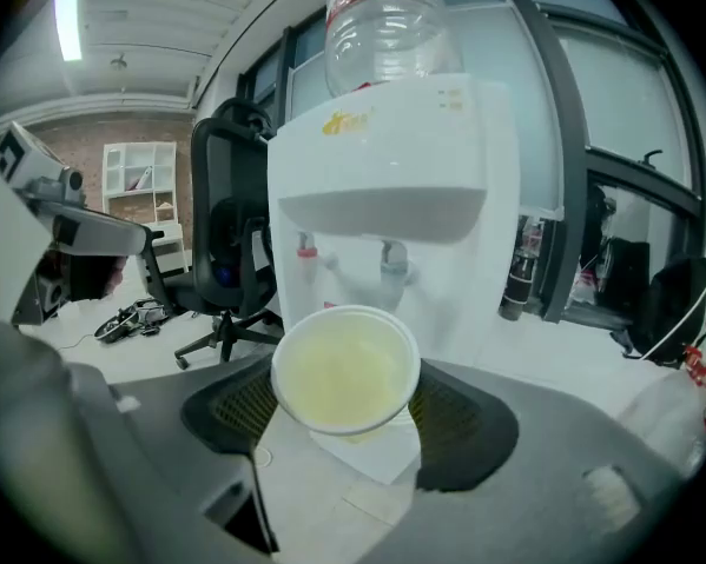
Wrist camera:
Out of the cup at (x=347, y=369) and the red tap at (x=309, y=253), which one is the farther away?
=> red tap
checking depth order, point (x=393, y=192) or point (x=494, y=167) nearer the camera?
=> point (x=494, y=167)
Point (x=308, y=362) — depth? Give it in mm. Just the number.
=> 86
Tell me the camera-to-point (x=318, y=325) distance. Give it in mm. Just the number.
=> 97
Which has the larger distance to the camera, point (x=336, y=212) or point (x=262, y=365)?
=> point (x=336, y=212)
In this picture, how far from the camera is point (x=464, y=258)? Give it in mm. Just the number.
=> 129
